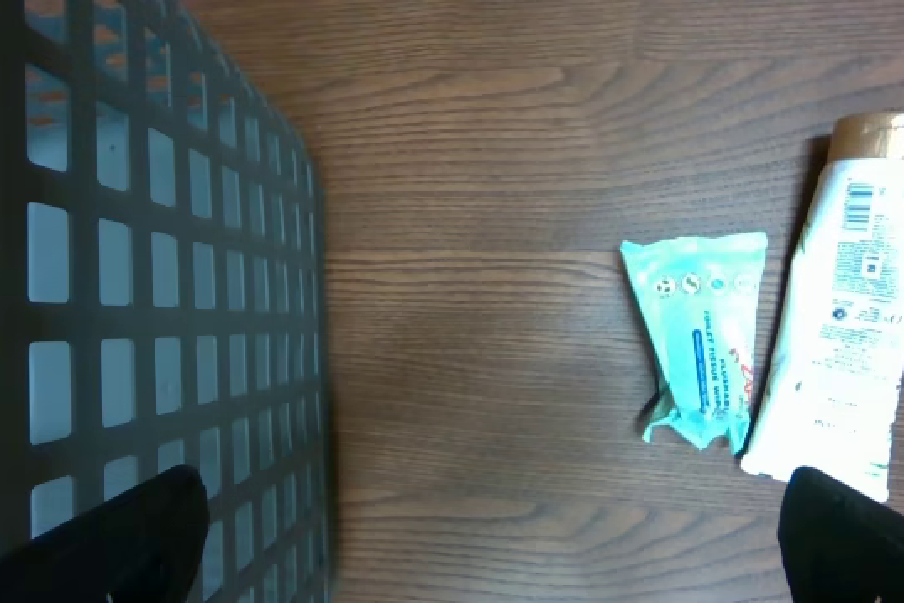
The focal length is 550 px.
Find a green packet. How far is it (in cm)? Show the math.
Location: (693, 274)
Edges: (693, 236), (707, 444)
Size in the image = √((707 - 693)² + (444 - 236)²) = 208 px
Real size ≈ 12.1 cm
Depth = focal length · real size / size in the image = 550 · 12.1 / 208 = 32.0 cm
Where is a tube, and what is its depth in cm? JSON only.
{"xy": [824, 429], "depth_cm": 30.6}
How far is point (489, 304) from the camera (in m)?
0.362
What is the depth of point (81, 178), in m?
0.150
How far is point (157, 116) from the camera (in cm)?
18.8
